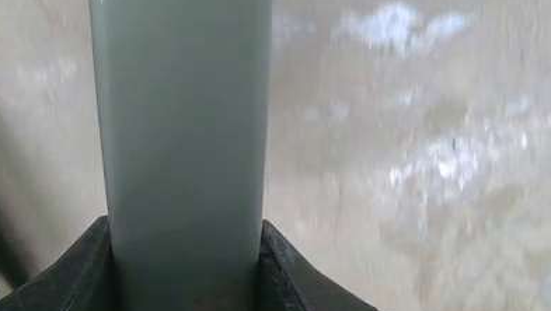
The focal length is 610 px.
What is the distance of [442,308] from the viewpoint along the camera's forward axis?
0.763ft

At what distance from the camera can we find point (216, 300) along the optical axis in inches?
4.51

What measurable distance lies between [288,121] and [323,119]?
0.038 feet

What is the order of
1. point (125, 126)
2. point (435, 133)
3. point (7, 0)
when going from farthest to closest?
point (435, 133)
point (7, 0)
point (125, 126)

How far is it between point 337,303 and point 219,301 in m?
0.03

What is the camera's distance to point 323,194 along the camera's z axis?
0.21m

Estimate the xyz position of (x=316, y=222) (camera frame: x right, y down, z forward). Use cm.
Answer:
(1.4, 2.4, 21.9)

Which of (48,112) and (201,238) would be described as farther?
(48,112)

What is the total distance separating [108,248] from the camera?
11.4 centimetres

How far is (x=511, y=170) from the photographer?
21.5cm

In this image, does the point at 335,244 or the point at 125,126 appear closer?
the point at 125,126

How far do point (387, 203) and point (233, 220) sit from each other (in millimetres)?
120

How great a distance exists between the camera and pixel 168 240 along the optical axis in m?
0.11

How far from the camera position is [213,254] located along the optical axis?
0.11 metres

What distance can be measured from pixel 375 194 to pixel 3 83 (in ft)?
0.43

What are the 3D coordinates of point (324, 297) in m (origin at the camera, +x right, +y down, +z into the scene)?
(0.007, 0.022, 0.096)

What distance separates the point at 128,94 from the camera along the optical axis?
0.09 metres

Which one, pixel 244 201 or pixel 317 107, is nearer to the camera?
pixel 244 201

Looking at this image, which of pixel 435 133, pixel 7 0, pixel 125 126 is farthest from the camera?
pixel 435 133

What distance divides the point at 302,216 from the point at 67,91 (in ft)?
0.30

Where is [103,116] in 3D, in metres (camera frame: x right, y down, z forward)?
(-0.027, -0.006, 0.094)

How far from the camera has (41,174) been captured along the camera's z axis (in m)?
0.21

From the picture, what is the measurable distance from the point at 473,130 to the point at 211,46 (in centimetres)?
14.1
